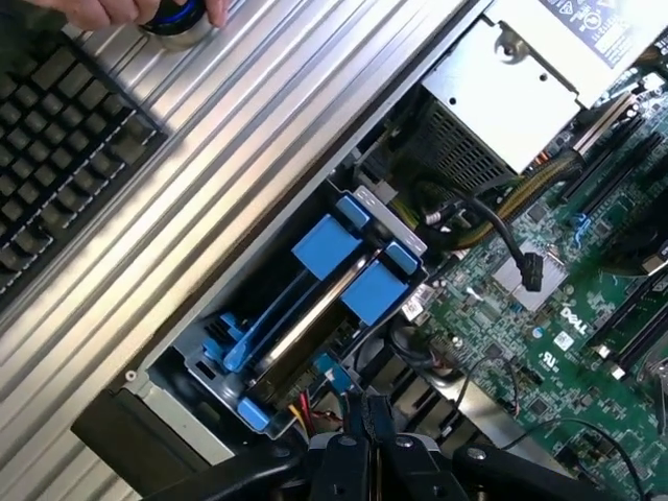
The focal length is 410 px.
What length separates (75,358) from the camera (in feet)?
1.191

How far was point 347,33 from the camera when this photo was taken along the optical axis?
1.183 ft

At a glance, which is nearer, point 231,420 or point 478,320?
point 231,420

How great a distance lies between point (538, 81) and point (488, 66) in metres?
0.024

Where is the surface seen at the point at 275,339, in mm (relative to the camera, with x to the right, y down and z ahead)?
(-31, 46, 222)

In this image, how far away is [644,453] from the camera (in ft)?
1.097

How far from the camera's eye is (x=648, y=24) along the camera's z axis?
0.610ft

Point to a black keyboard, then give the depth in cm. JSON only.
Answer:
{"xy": [53, 137], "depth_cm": 32.5}

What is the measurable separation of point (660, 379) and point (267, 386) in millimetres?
310

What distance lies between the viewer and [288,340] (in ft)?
0.680

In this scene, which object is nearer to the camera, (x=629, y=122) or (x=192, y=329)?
(x=192, y=329)

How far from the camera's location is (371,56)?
0.360 m

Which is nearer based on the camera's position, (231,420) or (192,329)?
(231,420)

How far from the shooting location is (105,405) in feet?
0.611

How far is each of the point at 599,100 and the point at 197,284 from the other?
1.209 feet

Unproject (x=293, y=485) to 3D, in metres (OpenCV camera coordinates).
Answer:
(-0.010, 0.056, 0.098)

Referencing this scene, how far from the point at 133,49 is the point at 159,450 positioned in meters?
0.338

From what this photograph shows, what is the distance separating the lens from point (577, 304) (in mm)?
335
